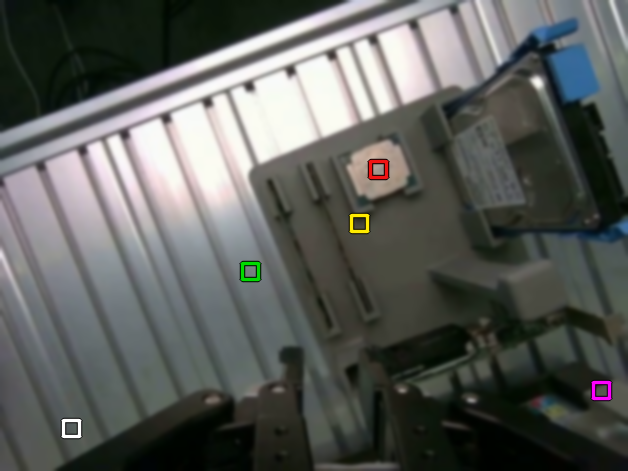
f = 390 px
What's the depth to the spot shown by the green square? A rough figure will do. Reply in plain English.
It's 350 millimeters away.
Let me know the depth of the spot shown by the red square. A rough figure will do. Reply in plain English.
329 millimeters from the camera.
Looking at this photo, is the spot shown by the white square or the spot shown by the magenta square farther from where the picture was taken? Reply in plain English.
The spot shown by the white square.
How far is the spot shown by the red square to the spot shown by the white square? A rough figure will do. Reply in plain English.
~362 millimeters
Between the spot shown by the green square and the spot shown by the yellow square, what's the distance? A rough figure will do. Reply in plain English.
Straight line: 107 millimeters.
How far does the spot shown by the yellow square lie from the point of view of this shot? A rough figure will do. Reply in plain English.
It's about 342 millimeters away.
